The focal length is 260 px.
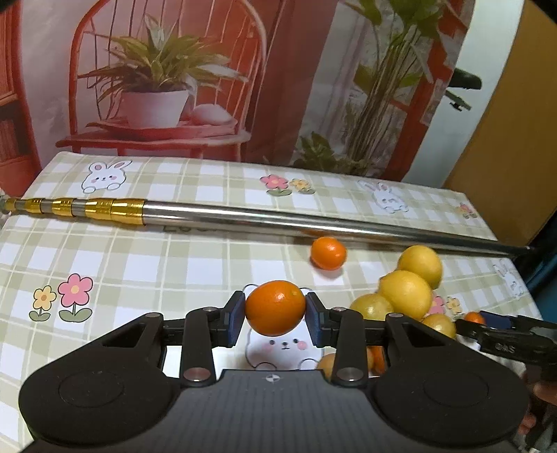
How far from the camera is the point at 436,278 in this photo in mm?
261

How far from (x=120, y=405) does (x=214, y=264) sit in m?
0.22

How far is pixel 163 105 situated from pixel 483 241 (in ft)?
2.24

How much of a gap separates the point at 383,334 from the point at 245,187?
1.005 ft

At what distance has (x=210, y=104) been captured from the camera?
486mm

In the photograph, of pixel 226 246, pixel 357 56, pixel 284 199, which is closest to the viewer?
pixel 226 246

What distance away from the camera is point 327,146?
2.042ft

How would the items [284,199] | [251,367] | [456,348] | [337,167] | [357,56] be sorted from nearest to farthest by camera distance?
[456,348] < [251,367] < [284,199] < [357,56] < [337,167]

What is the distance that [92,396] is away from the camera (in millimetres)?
43

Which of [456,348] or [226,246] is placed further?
[226,246]

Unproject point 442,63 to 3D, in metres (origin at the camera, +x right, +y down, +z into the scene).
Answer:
(0.444, -0.453, 0.462)

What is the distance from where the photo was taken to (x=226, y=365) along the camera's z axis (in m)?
0.20

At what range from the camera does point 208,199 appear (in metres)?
0.33

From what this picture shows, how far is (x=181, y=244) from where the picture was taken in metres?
0.27

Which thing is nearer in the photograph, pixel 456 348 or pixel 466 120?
pixel 456 348

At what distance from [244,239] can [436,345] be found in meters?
0.24

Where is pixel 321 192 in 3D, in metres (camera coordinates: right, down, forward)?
(0.075, -0.069, 0.399)

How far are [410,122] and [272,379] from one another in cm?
74.2

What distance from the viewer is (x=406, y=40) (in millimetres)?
420

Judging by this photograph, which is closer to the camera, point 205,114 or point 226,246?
point 226,246

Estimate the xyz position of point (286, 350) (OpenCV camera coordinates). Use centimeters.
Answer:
(1.2, 10.1, 21.7)

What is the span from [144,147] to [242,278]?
0.44 metres

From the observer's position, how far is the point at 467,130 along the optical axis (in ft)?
2.79
